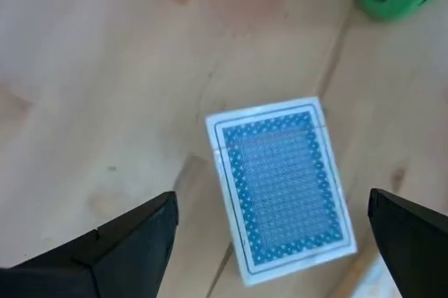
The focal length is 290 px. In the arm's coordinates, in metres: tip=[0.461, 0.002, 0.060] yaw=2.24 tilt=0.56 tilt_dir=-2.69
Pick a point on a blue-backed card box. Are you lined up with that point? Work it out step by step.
Blue-backed card box: at (280, 190)
Where the gripper would land: (259, 207)
Error right in the image ≈ 0.011 m
Error up in the image ≈ 0.009 m
Image right, in the arm's axes = (cos(yaw), sin(yaw)) = (cos(2.24), sin(2.24)) = (-0.620, 0.784)
Image up, in the arm's axes = (-sin(yaw), cos(yaw)) = (-0.784, -0.620)
Move = error right × image right + error up × image up = 0.011 × (-0.620, 0.784) + 0.009 × (-0.784, -0.620) = (-0.014, 0.003) m
Target = tip + move = (0.461, 0.002) + (-0.014, 0.003) = (0.447, 0.005) m
Length of the move = √((-0.014)² + 0.003²) = 0.014 m
Lined up (within 0.02 m)? 0.014 < 0.02, so yes
